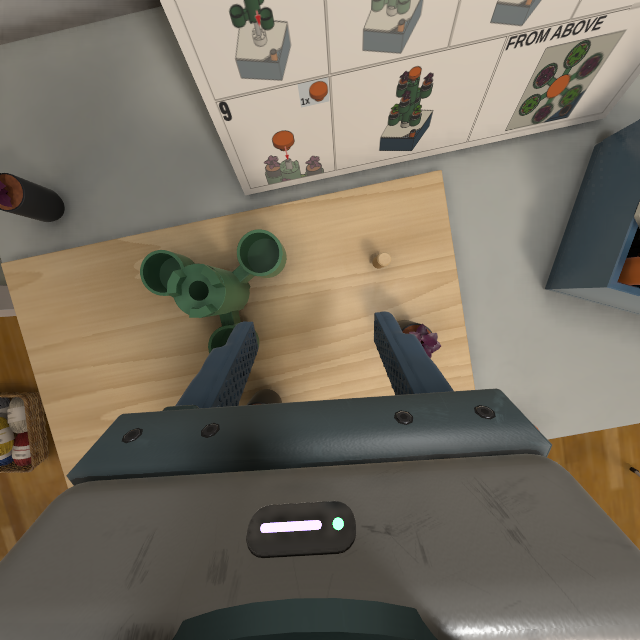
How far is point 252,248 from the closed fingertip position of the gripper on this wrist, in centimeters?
17.7

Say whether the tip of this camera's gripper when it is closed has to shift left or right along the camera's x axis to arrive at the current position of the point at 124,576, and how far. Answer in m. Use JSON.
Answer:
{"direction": "left", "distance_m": 0.028}

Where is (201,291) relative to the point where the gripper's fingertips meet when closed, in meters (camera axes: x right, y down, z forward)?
(-0.113, -0.035, 0.095)

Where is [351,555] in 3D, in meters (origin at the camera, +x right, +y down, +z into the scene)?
(0.005, 0.038, 0.043)

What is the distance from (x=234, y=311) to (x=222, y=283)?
6.9 centimetres

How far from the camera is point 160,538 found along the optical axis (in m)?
0.047

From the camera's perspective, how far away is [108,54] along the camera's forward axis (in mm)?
306

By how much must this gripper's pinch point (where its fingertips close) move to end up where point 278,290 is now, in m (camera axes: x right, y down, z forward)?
(-0.047, -0.042, 0.154)

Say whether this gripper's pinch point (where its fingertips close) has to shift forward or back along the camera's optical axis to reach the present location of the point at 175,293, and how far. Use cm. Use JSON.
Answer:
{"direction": "forward", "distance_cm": 6.5}

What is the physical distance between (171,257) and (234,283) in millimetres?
99

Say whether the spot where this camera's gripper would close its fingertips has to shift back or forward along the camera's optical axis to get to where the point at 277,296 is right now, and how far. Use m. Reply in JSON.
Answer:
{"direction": "forward", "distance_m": 0.155}

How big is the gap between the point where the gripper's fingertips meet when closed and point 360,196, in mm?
214

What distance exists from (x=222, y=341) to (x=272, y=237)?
0.438 ft

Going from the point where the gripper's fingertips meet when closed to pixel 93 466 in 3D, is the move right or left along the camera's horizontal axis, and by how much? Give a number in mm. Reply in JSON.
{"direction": "left", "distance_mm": 50}

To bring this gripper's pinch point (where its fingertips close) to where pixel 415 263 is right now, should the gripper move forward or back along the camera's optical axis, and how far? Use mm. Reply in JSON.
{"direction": "forward", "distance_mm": 149}

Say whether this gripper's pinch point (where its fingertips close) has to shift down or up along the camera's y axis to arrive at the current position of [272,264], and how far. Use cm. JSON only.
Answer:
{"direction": "up", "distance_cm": 7.0}

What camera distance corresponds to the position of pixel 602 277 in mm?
255

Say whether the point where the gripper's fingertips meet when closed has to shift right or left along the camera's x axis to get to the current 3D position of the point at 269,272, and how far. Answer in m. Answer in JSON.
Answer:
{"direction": "left", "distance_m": 0.049}

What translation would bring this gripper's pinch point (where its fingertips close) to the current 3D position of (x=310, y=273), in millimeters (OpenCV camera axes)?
(-8, -62, 152)

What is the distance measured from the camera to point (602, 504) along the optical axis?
3.833 feet
